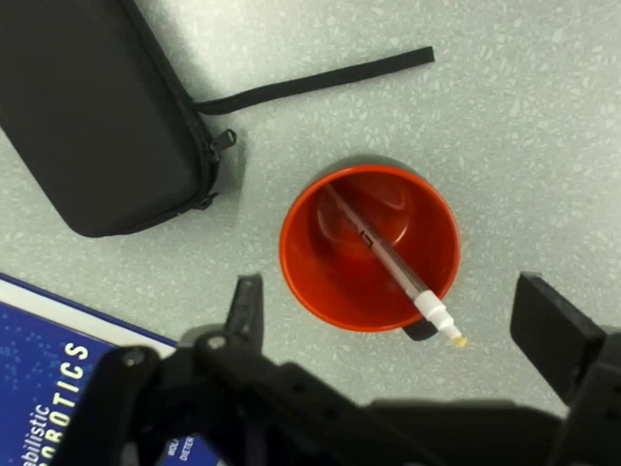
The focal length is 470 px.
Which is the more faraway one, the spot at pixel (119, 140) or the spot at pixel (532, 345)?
The spot at pixel (119, 140) is deeper.
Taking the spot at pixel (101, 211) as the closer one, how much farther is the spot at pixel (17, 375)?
About 6.6 centimetres.
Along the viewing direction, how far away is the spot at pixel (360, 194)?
30.8 centimetres from the camera.
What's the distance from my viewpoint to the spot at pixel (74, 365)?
33.4 centimetres or so.
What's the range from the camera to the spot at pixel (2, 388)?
The camera is 34.6 centimetres from the spot at pixel (2, 388).
